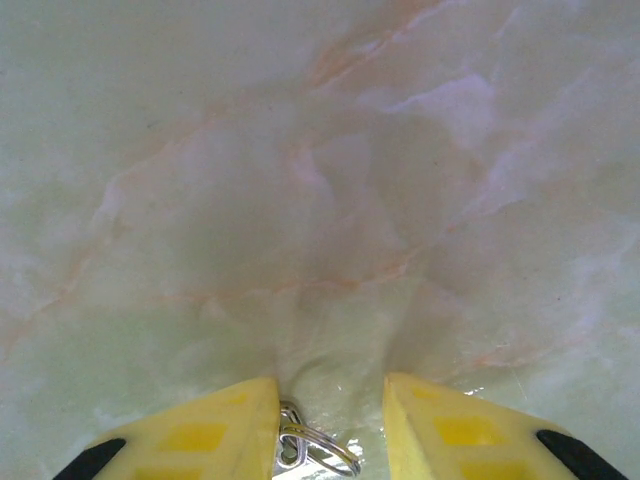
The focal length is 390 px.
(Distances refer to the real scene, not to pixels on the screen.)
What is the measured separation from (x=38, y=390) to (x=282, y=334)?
0.211 feet

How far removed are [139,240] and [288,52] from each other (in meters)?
0.052

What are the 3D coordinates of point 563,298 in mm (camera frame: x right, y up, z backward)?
(55, -13, -89)

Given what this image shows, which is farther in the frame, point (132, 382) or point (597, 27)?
point (132, 382)

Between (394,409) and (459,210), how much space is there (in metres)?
0.044

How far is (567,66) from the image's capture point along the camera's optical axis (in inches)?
3.06

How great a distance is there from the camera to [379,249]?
87 mm

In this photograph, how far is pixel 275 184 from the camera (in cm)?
8.4

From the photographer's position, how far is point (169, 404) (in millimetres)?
97

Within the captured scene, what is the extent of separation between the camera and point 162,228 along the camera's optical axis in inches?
3.43

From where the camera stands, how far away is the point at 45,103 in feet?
0.267

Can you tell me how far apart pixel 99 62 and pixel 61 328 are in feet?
0.204

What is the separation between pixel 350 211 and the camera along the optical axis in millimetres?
85

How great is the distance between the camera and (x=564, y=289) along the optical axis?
8.8 centimetres

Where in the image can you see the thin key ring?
(318, 448)

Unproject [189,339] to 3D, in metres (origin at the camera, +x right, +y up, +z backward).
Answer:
(-0.032, -0.024, -0.093)
